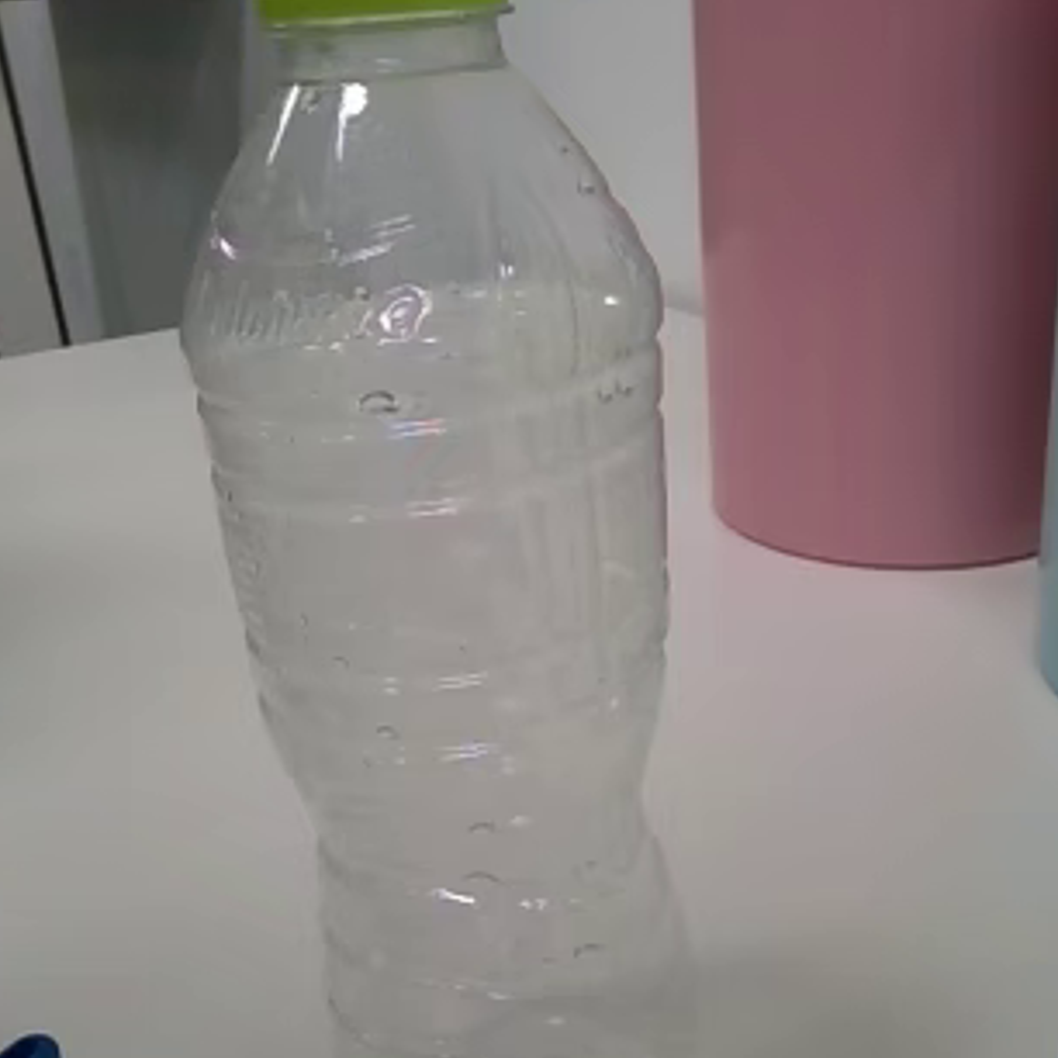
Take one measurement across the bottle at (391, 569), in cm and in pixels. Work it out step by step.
Actual size ≈ 5.9 cm
Edge pixels: (233, 576), (661, 558)
Size in the image = √((661 − 233)² + (576 − 558)²) = 428 px
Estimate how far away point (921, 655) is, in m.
0.418
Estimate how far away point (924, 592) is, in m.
0.458
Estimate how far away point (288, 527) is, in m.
0.170
